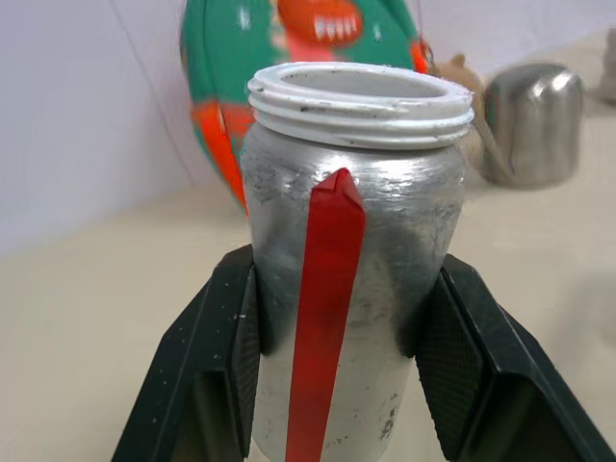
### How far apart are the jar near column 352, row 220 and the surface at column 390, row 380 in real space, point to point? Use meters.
Around 0.044 meters

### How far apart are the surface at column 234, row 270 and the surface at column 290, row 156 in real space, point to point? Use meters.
Around 0.027 meters

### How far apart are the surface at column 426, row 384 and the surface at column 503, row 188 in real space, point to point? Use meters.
Around 0.381 meters

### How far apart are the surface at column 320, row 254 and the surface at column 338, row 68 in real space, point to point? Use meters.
Around 0.051 meters

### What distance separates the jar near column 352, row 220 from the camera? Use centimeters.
Around 6.2 centimeters

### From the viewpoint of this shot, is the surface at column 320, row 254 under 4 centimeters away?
No

